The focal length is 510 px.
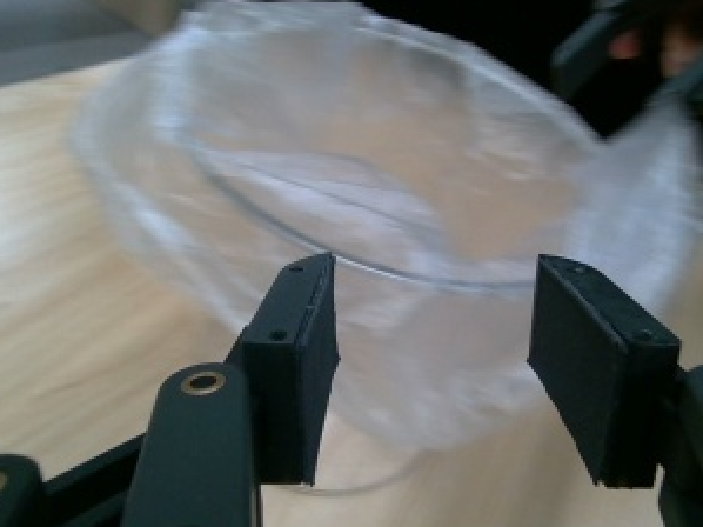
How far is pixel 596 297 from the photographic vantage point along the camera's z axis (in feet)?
0.268

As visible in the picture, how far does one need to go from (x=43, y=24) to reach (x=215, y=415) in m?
2.192

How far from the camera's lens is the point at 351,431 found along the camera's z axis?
26.5cm

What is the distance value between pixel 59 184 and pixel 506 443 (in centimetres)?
32.2

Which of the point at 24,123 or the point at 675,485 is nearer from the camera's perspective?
the point at 675,485

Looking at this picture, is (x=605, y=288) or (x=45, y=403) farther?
(x=45, y=403)

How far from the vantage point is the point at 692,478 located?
64 mm

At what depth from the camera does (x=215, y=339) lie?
0.286m

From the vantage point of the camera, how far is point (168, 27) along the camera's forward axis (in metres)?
1.893

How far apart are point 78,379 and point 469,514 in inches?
7.90

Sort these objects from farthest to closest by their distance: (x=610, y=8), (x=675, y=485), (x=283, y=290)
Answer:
(x=610, y=8) → (x=283, y=290) → (x=675, y=485)

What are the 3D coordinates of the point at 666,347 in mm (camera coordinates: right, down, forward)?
(44, 12, 68)

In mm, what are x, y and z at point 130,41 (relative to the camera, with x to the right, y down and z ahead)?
(-781, -791, 1875)

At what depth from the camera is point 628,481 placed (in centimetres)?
7.5

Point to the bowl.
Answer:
(363, 219)

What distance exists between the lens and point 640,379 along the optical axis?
0.070 m

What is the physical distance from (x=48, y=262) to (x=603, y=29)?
1.047ft

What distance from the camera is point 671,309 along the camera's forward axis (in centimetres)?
40.3
